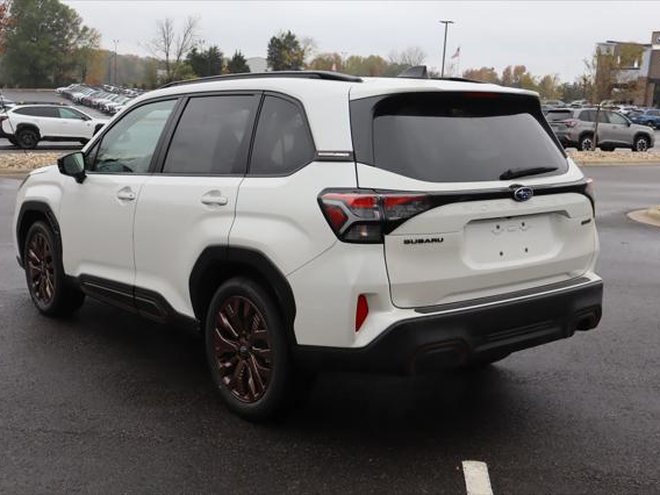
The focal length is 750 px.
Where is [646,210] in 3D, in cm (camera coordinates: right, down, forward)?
(532, -62, 1260)

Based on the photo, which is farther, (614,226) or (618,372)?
(614,226)

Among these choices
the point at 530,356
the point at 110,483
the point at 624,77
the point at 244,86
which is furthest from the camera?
the point at 624,77

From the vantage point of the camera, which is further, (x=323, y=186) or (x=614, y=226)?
(x=614, y=226)

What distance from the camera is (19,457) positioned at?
356 centimetres

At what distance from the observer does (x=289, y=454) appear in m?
3.63

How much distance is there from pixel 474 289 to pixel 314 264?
2.61 ft

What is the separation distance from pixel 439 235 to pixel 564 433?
1367mm

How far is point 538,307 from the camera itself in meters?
3.77

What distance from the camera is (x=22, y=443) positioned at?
146 inches

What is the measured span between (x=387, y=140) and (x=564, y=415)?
1900mm

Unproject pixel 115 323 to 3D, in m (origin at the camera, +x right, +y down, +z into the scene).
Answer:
(-1.69, 0.60, 5.85)

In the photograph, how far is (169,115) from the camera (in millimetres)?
4659

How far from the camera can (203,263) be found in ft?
13.2

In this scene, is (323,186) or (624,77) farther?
(624,77)

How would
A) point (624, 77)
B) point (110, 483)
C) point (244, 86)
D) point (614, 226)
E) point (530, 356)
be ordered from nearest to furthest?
point (110, 483), point (244, 86), point (530, 356), point (614, 226), point (624, 77)

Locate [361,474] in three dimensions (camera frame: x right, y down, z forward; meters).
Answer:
(0.15, 1.05, 3.44)

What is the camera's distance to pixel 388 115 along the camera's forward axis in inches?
141

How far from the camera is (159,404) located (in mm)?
4226

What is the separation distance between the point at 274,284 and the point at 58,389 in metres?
1.71

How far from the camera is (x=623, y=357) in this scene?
5203 mm

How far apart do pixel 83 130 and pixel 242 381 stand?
24948 millimetres

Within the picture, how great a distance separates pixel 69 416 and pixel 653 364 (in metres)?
3.75
